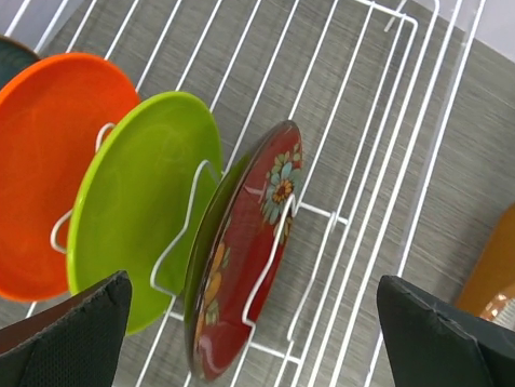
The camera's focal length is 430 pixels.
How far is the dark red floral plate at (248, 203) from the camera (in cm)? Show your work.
True span ~ 13.8 cm
Opposite edges: (196, 375), (280, 123)
Span in pixels = sqrt((280 - 196)**2 + (375 - 123)**2) = 266 px
Distance = focal length * true span / span in pixels = 430 * 13.8 / 266 = 22.3 cm
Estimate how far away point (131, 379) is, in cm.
31.1
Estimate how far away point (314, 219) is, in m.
0.345
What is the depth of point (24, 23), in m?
0.325
